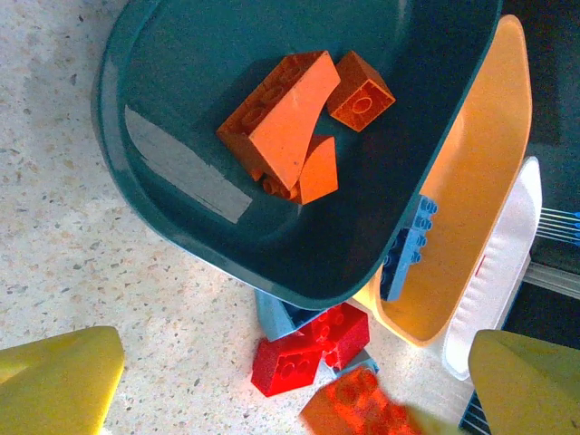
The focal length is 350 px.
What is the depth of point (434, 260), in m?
0.340
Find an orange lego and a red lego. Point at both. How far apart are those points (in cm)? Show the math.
Orange lego: at (266, 133), depth: about 16.5 cm
Red lego: at (286, 362), depth: about 24.3 cm
Difference across the image: about 13.9 cm
Depth difference = 24.3 - 16.5 = 7.8 cm
Distance = sqrt(difference across the image^2 + depth difference^2) = sqrt(13.9^2 + 7.8^2) = 15.9 cm
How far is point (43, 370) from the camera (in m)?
0.067
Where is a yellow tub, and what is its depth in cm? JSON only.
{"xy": [469, 180], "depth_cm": 35.5}
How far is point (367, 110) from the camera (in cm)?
22.6
